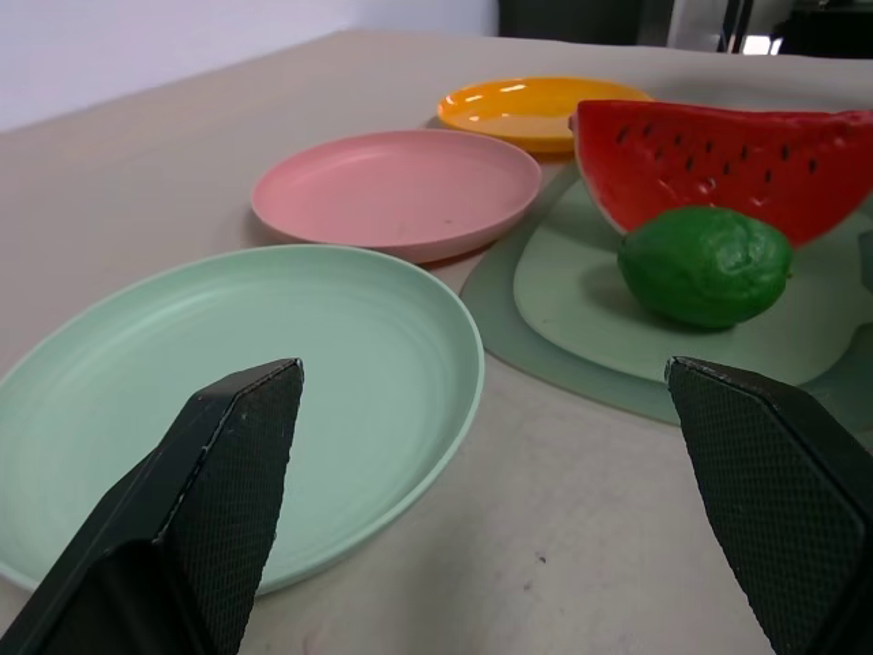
Q1. What depth does the camera see the watermelon at 789,169 at (cm)?
A1. roughly 25.9 cm

Q2. Do you know how wide the green fruit at 704,266 is (cm)?
A2. roughly 6.7 cm

Q3. Please tell me the depth of the green fruit at 704,266 as seen from the camera. Use cm.
A3. roughly 21.7 cm

